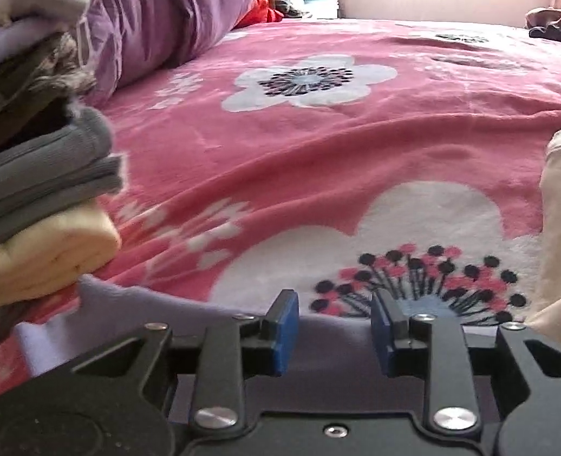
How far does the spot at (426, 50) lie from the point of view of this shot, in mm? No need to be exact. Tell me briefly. The camera is 594 mm from the spot at (426, 50).
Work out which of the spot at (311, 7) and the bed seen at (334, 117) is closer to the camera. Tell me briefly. The bed seen at (334, 117).
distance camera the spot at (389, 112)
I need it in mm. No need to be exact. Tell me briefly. Approximately 374 mm.
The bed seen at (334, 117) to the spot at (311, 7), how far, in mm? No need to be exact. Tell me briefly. 2547 mm
